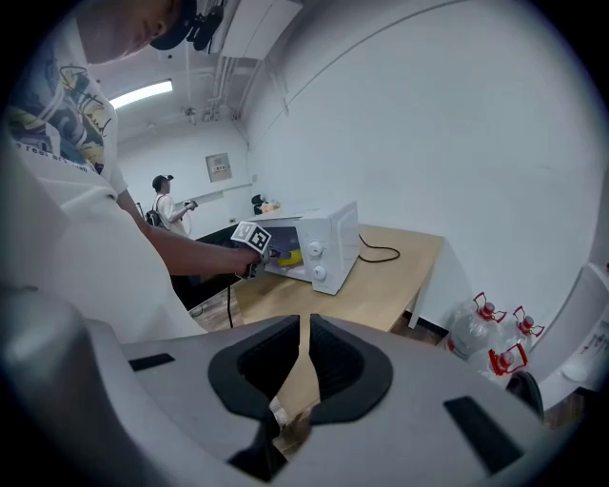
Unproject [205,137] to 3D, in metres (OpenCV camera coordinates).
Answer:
(-1.975, -2.092, 2.096)

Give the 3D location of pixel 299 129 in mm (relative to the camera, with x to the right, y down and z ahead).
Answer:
(-68, -1191, 1272)

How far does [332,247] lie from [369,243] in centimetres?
45.3

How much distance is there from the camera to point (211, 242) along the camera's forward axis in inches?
19.74

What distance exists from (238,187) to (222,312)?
2399 millimetres

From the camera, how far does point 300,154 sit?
141.3cm

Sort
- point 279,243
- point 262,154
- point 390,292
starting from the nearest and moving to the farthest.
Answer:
point 390,292
point 279,243
point 262,154

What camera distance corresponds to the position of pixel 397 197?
0.796 meters

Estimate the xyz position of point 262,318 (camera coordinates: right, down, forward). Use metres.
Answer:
(-0.132, 0.224, 0.397)

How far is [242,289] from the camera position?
1.815 ft

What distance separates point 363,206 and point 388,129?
554mm

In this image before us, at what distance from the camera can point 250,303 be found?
464mm

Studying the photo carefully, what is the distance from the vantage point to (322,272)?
0.393 meters

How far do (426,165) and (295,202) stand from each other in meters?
1.467

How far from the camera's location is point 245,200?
113.23 inches

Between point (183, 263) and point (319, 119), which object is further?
point (319, 119)

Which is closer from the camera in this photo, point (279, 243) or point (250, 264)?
point (250, 264)

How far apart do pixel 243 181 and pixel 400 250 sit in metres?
3.086

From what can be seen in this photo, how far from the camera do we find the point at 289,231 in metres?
0.811

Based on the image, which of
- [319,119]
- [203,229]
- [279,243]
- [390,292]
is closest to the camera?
[390,292]

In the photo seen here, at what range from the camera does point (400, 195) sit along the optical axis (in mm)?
775

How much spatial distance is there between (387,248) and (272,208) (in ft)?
2.144

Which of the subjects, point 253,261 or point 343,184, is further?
point 343,184
